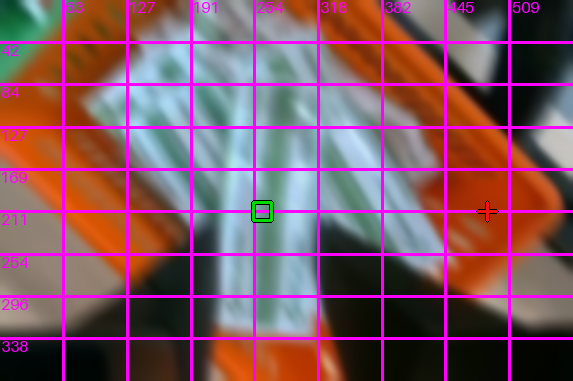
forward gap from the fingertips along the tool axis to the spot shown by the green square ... 1.2 inches
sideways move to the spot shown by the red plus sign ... right by 2.9 inches
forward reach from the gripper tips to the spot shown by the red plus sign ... 1.2 inches
